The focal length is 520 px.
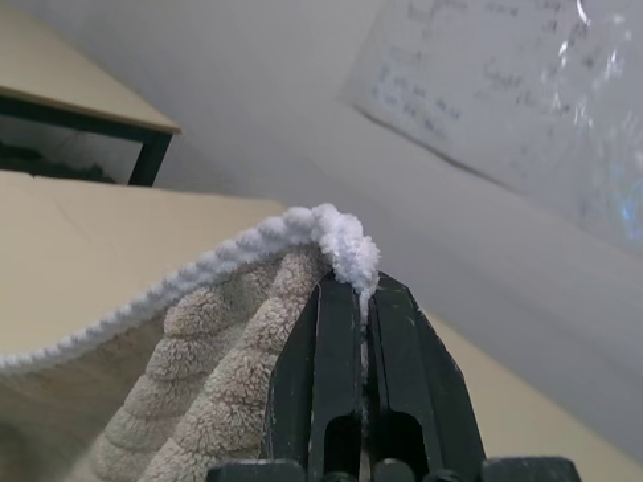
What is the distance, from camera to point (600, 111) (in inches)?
49.79

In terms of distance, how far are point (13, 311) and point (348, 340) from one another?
49.7 cm

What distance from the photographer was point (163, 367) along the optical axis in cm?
13.8

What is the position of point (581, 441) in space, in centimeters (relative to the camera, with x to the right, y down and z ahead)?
(43.4, 33.5, 87.7)

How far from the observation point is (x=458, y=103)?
4.784 ft

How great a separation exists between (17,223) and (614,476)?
935 millimetres

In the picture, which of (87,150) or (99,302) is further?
(87,150)

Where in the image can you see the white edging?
(342,241)

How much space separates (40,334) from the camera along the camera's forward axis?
1.563 ft

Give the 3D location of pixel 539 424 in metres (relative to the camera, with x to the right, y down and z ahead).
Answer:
(0.355, 0.299, 0.855)

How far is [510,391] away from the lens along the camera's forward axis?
0.931 meters

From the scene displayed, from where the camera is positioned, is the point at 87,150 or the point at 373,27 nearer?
the point at 373,27

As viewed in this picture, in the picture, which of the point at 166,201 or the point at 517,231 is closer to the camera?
the point at 166,201

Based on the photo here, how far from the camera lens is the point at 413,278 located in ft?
5.059

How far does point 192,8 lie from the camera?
2.020 meters

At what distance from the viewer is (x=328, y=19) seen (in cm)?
168.6

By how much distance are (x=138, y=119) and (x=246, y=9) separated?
0.664m

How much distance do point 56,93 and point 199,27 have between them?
86.2 centimetres
